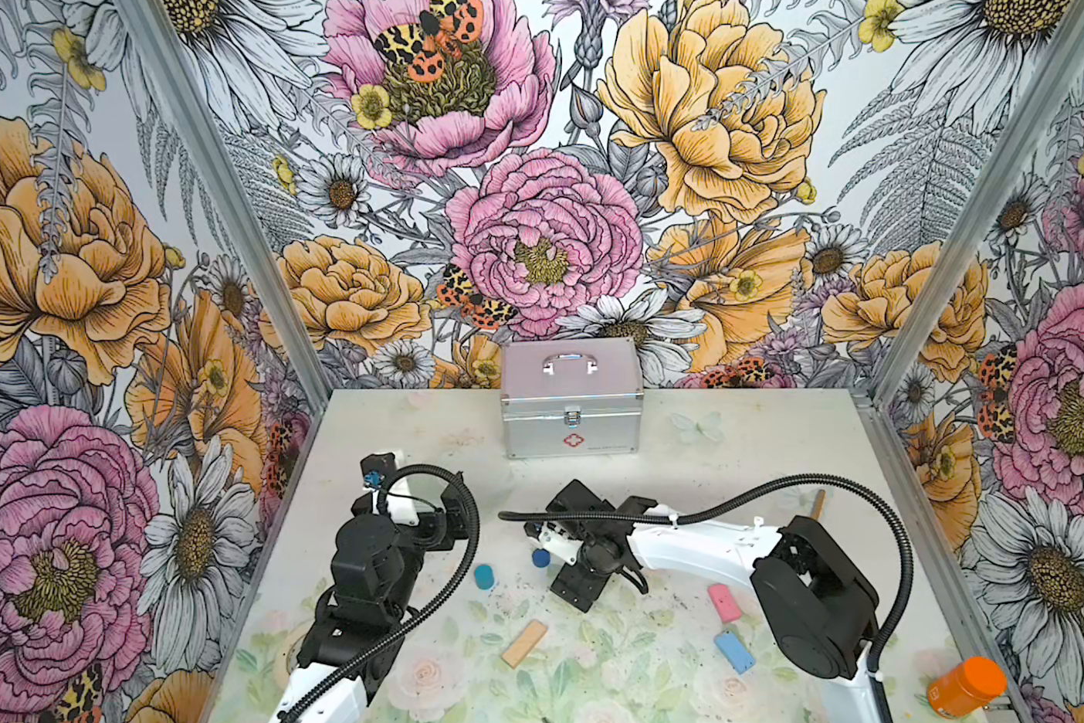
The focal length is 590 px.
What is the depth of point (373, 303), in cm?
109.6
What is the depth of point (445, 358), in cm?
119.8
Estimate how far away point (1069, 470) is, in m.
0.81
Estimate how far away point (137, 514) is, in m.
0.74
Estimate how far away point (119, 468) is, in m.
0.71
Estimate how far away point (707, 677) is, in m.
0.87
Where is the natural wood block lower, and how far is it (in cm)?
(519, 647), 87.6 cm
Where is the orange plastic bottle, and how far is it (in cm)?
(968, 687), 76.7 cm
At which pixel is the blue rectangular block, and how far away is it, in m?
(743, 664), 0.856 m
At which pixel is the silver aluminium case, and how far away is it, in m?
(567, 400), 1.035 m
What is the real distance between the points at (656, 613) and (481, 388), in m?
0.61
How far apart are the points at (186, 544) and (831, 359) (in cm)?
119.9
